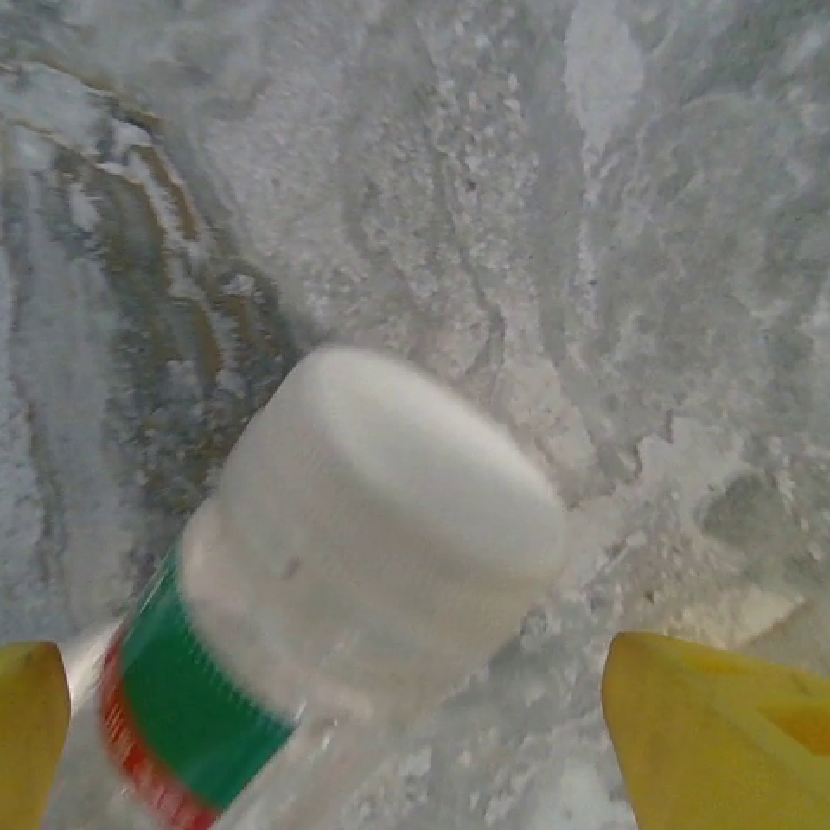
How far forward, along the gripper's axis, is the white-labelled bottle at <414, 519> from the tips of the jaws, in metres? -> Roughly 0.009 metres.
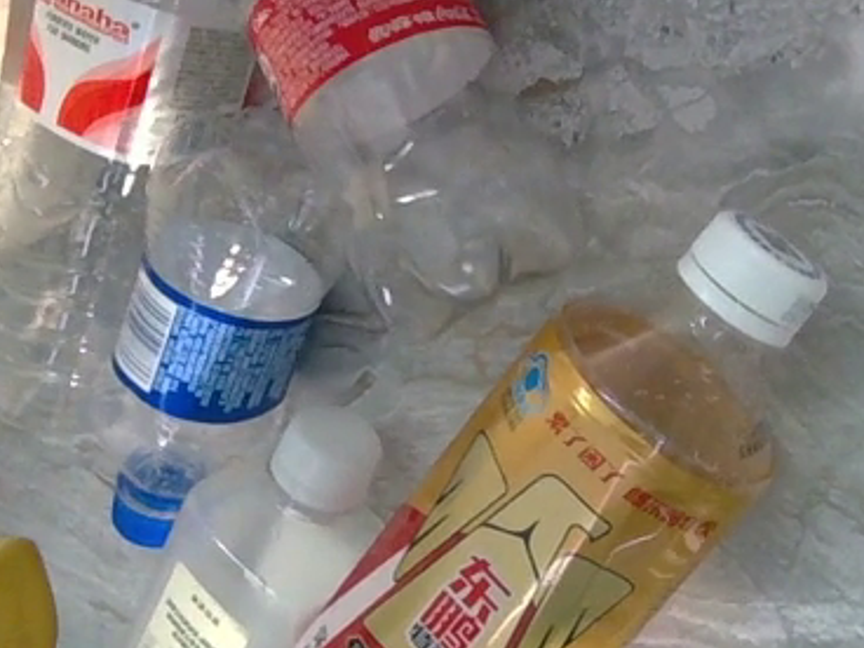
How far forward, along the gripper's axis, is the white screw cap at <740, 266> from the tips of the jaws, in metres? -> Roughly 0.109 metres.
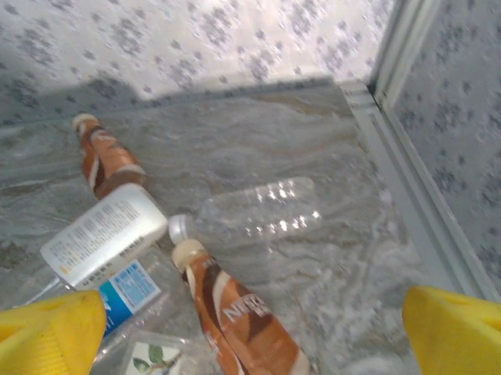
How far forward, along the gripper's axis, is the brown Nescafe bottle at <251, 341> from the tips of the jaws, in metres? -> Roughly 0.086 metres.
